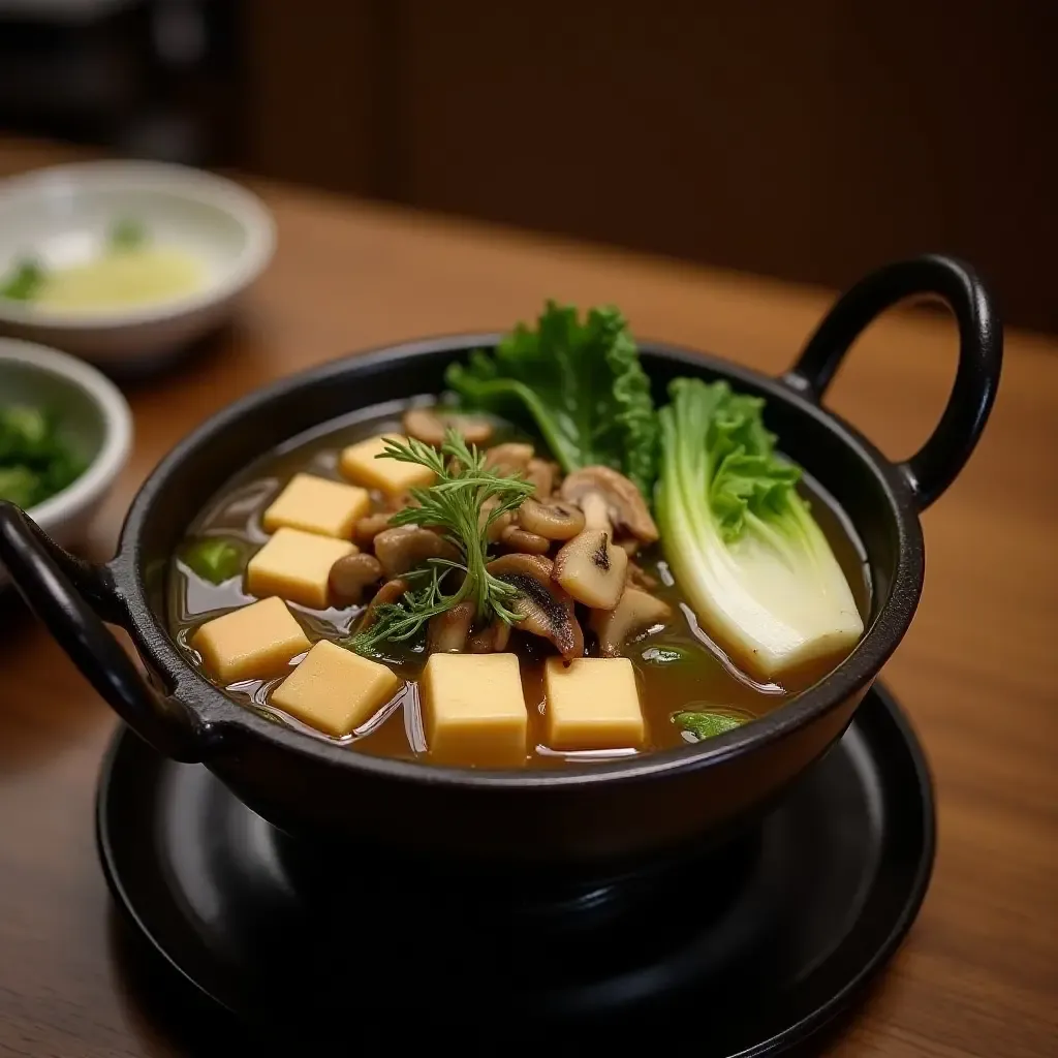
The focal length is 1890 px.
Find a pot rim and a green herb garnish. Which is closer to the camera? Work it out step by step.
Pot rim: pixel (652, 764), depth ≈ 40.9 cm
Green herb garnish: pixel (457, 529), depth ≈ 48.1 cm
Depths: 40.9 < 48.1
Closer to the camera: pot rim
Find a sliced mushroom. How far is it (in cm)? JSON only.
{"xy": [540, 602], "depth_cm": 47.3}
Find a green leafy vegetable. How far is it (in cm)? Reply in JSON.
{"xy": [746, 535], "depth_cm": 53.2}
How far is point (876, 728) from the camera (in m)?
0.529
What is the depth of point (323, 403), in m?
0.566
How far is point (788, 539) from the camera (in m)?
0.525
